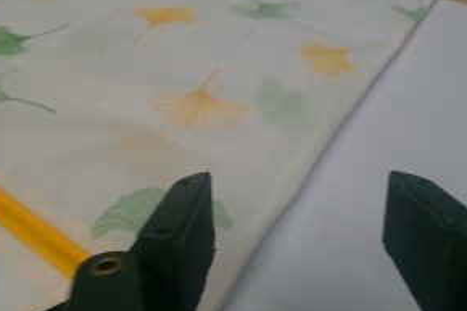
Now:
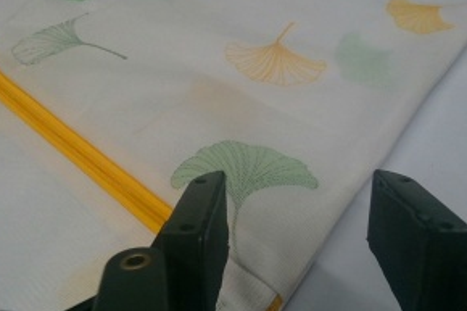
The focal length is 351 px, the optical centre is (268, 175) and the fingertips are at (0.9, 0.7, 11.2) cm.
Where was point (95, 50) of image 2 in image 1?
[22, 105]
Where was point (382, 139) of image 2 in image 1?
[296, 175]
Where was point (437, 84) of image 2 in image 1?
[346, 120]
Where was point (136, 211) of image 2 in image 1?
[58, 263]
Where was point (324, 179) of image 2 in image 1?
[238, 218]
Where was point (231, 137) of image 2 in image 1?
[151, 184]
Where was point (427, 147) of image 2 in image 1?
[336, 179]
